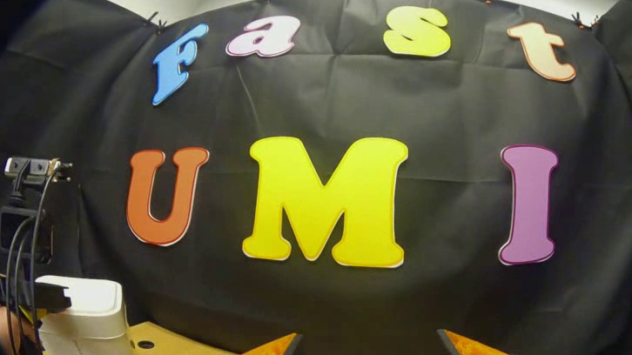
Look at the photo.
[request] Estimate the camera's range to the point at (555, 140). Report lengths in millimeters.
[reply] 486
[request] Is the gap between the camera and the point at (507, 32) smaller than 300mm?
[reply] Nope.
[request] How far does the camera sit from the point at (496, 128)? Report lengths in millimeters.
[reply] 545
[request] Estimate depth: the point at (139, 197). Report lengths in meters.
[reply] 0.744
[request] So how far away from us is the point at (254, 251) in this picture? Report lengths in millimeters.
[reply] 611
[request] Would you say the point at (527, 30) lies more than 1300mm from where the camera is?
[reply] Nope.
